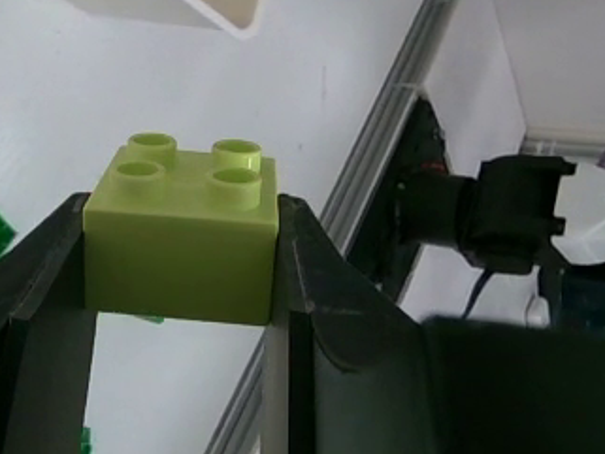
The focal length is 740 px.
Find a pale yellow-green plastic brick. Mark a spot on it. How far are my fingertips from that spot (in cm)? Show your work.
Where the fingertips would meet: at (164, 215), depth ≈ 14.9 cm
Pale yellow-green plastic brick: at (179, 221), depth ≈ 11.9 cm
Ahead = object depth - fingertip depth = 11.9 - 14.9 = -3.0 cm
Right of the fingertips ≈ 0.4 cm
Down from the fingertips ≈ -0.3 cm
Straight-line distance = sqrt(ahead^2 + right^2 + down^2) = sqrt((-3.0)^2 + 0.4^2 + (-0.3)^2) = 3.0 cm
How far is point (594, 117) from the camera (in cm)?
85.6
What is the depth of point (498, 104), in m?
0.844
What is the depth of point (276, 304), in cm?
10.9
